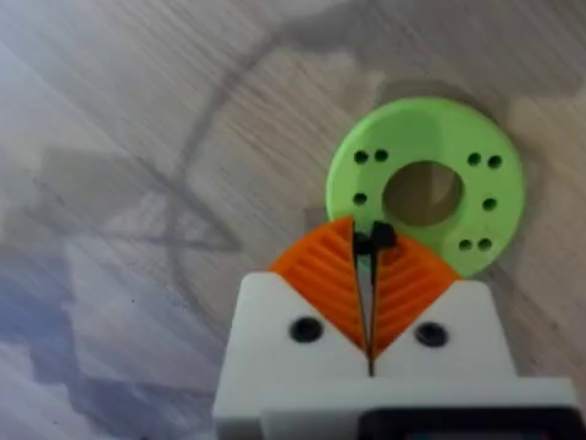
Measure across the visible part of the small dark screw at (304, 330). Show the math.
Physical size ≈ 1.0 cm
Endpoints: (289, 330), (322, 330)
Size in pixels = 322 − 289 = 33 px
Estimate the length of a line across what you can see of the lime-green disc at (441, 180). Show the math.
Physical size ≈ 8.1 cm
Endpoints: (345, 139), (520, 215)
Size in pixels = √((520 − 345)² + (215 − 139)²) = 191 px
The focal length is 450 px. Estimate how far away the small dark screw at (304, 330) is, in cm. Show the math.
Distance from the camera = focal length × physical size / size in pixels = 450 × 1.0 / 33 = 13.6 cm
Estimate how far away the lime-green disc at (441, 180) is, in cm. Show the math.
Distance from the camera = focal length × physical size / size in pixels = 450 × 8.1 / 191 = 19.1 cm
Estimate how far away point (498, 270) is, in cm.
22.7
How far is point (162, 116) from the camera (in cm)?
21.1
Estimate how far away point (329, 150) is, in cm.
21.1
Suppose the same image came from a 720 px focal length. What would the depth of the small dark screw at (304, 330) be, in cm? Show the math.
Distance from the camera = focal length × physical size / size in pixels = 720 × 1.0 / 33 = 21.8 cm
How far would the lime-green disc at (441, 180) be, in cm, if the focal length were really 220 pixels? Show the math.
Distance from the camera = focal length × physical size / size in pixels = 220 × 8.1 / 191 = 9.3 cm
